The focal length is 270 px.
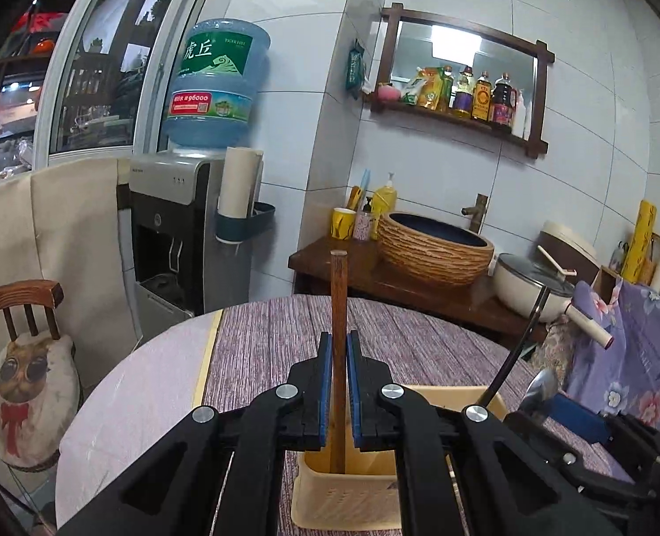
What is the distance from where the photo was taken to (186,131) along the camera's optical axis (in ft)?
1.873

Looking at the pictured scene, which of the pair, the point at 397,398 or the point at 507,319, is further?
the point at 507,319

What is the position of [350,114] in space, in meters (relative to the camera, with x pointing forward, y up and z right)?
(0.877, 0.564, 0.070)

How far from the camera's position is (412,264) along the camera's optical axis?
0.705 metres

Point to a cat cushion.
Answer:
(24, 380)

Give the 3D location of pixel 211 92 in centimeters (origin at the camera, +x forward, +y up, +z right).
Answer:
(52.6, 43.7, -30.1)

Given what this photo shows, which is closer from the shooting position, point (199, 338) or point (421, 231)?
point (199, 338)

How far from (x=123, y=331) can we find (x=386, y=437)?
101.8cm

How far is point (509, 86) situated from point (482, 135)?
9.79 inches

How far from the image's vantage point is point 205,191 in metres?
0.577

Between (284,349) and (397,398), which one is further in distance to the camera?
(284,349)

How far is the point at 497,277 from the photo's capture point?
679mm

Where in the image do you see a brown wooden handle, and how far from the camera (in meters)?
(337, 310), 0.117 meters

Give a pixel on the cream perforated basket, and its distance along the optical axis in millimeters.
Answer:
(348, 500), 115 millimeters

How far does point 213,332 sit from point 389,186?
84.7 cm

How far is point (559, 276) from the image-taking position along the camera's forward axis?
23.44 inches

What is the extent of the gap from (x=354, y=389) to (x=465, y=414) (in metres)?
0.037

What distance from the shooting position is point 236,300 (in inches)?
34.34

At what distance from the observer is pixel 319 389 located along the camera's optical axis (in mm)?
83

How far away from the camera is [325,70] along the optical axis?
621mm
